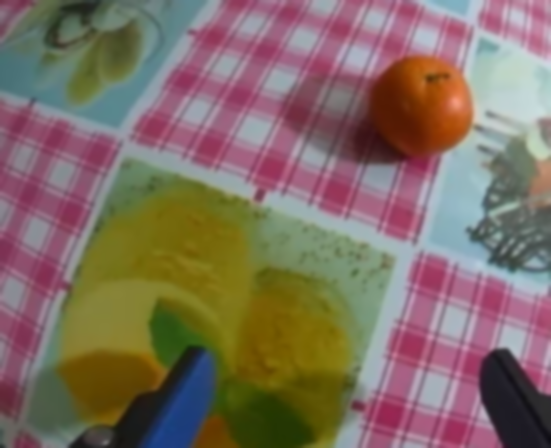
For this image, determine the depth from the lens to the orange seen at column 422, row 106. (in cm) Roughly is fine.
13 centimeters
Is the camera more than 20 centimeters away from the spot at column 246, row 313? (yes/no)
no
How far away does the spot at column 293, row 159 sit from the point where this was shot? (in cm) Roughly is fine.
16 centimeters
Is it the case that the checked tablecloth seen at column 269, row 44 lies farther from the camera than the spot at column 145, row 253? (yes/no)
yes
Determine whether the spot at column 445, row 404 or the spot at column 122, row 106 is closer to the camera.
the spot at column 445, row 404
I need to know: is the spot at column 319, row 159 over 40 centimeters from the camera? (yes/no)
no
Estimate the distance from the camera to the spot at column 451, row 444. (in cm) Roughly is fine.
13 centimeters
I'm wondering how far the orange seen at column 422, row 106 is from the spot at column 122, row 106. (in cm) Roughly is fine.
12 centimeters
